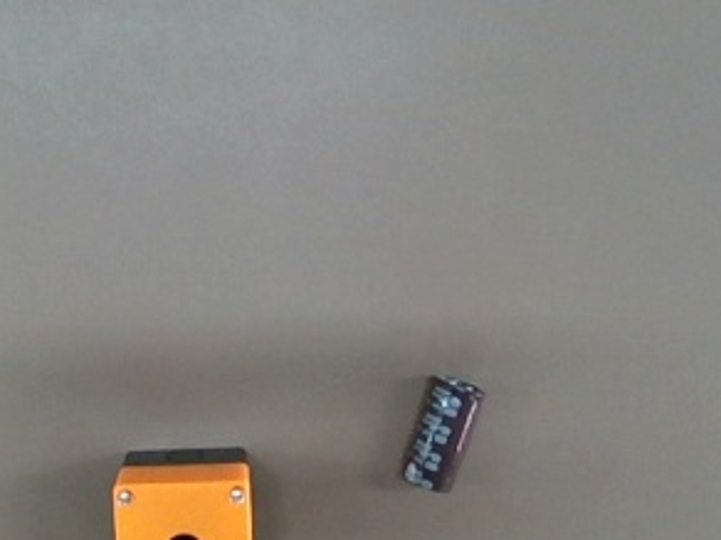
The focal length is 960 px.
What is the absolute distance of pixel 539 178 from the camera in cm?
55.8

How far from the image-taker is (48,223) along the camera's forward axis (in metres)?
0.519

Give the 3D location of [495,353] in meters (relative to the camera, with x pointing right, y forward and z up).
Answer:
(0.076, 0.565, -0.049)

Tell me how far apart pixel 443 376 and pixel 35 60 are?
290mm

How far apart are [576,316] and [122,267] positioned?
0.860ft

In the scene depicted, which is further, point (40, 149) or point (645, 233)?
point (645, 233)

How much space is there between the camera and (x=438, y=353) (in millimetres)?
560

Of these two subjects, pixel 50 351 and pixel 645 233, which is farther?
pixel 645 233

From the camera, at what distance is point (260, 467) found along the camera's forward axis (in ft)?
1.811

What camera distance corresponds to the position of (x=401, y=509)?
56.7 centimetres

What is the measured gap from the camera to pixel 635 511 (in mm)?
589

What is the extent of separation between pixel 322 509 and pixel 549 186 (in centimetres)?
22.8

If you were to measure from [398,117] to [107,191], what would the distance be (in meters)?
0.167

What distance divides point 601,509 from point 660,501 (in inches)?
1.42

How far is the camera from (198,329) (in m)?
0.538

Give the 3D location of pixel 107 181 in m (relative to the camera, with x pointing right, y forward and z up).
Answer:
(-0.141, 0.522, 0.049)

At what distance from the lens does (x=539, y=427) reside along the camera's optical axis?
0.574 meters

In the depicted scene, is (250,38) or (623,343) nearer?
(250,38)

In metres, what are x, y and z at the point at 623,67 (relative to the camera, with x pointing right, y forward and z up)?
(0.144, 0.558, 0.112)

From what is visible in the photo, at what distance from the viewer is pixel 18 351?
0.524 metres

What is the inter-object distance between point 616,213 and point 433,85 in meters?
0.128
